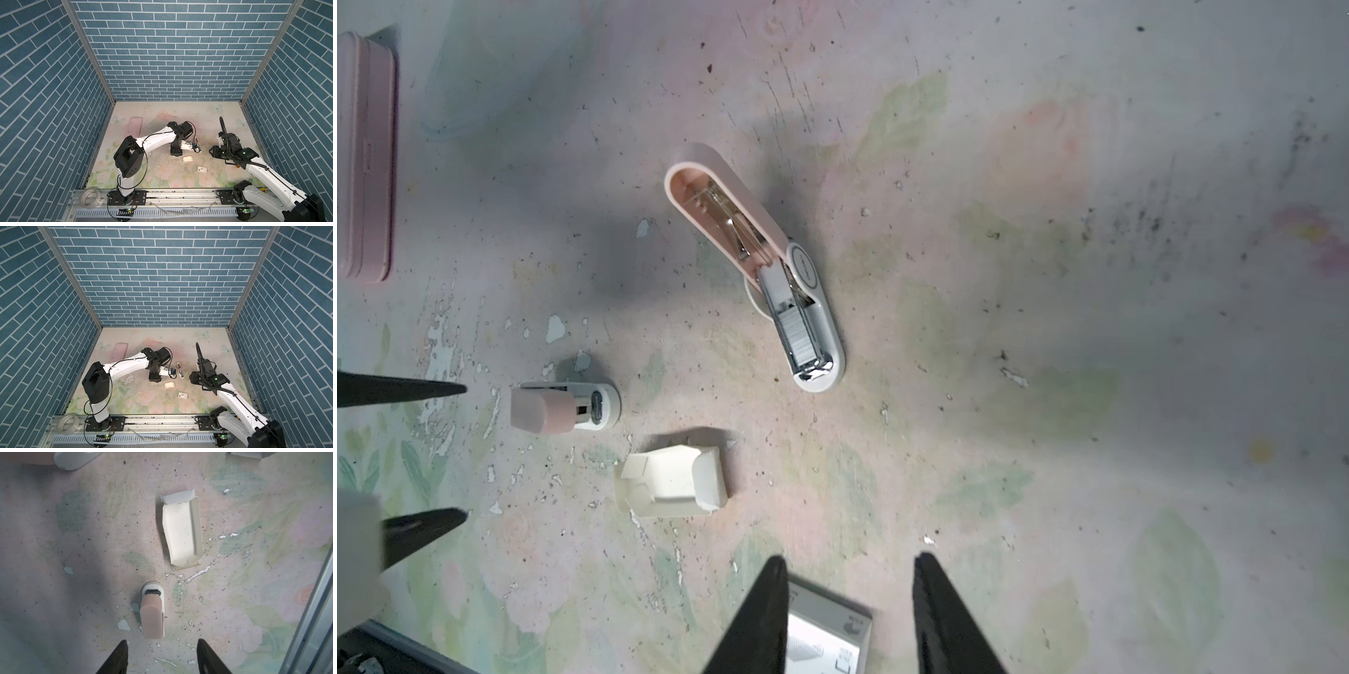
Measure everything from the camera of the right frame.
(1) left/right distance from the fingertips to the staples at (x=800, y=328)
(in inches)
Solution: For the staples at (x=800, y=328): 0.7 inches to the left.
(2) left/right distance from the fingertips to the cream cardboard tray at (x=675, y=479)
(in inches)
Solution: For the cream cardboard tray at (x=675, y=479): 3.9 inches to the left.
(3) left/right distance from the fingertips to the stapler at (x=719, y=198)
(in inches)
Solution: For the stapler at (x=719, y=198): 1.9 inches to the left.
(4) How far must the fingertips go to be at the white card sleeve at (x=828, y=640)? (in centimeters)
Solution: approx 11.4 centimeters
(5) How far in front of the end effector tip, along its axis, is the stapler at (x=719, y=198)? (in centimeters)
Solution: 10.9 centimeters from the fingertips.
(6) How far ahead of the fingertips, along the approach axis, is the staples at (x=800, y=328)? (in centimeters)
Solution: Approximately 11.0 centimeters.
